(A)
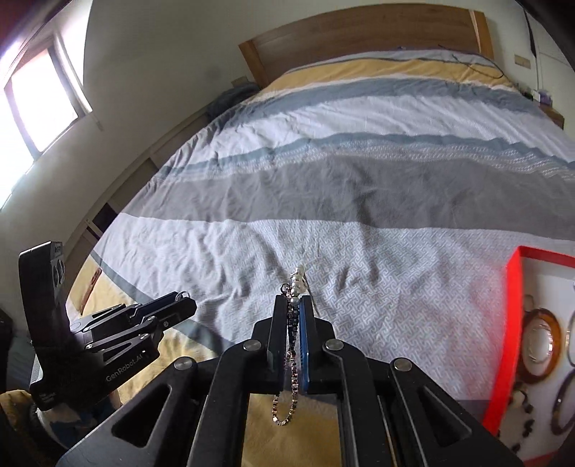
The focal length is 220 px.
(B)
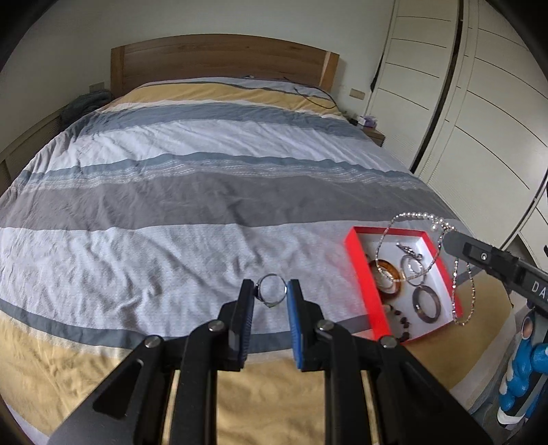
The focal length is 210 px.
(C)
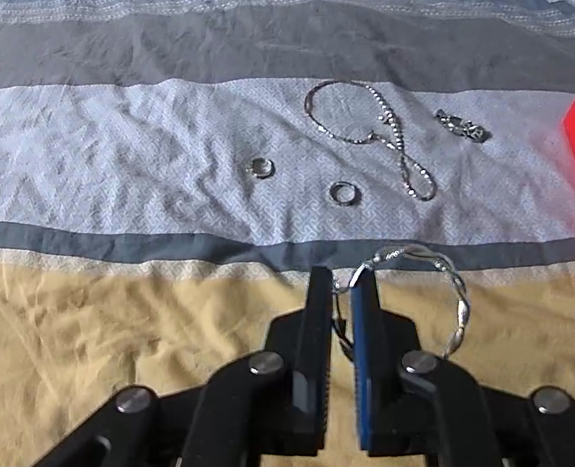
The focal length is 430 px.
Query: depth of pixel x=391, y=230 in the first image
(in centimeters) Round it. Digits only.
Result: 24
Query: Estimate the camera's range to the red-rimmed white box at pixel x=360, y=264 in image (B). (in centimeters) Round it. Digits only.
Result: 30
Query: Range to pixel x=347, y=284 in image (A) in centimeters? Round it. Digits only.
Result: 22
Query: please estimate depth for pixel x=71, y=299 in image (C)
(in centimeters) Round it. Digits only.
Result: 28
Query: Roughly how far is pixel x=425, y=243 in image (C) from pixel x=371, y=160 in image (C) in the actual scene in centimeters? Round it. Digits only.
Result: 9
